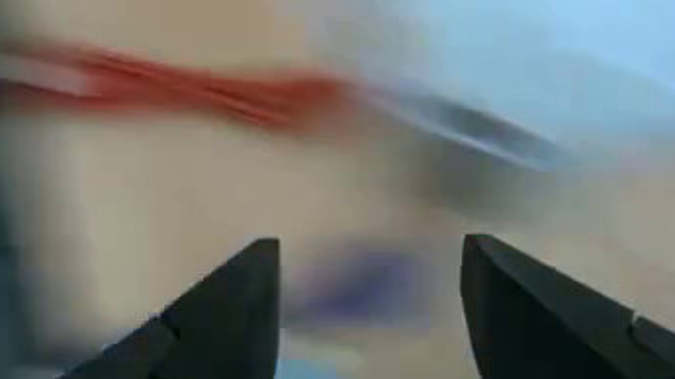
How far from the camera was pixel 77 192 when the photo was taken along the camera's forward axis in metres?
0.304

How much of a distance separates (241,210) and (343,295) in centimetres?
6.1

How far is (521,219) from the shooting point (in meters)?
0.280

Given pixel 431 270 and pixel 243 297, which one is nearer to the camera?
pixel 243 297

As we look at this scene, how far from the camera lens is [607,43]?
282 mm

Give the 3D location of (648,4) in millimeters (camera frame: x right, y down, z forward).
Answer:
(140, -83, 282)

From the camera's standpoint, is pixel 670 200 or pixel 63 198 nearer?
pixel 670 200

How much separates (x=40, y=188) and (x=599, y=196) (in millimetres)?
263

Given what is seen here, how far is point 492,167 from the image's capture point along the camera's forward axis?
0.283 m

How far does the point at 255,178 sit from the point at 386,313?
0.281 ft

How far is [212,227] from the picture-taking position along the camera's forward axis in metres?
0.295

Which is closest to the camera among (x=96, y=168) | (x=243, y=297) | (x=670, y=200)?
(x=243, y=297)

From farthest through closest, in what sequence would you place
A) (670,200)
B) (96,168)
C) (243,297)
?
(96,168) > (670,200) > (243,297)

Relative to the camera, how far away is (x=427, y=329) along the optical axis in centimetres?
28.0

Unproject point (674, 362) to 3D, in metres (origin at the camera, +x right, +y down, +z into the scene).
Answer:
(0.033, 0.017, 0.064)

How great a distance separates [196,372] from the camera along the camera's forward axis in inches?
2.40

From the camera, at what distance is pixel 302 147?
293mm

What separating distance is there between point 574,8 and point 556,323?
9.72 inches

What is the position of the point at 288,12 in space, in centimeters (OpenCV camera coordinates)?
(-2.4, -8.6, 30.0)

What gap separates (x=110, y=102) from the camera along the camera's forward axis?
306 mm

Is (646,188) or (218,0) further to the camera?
(218,0)

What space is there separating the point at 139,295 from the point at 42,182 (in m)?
0.077

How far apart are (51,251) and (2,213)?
3.3cm
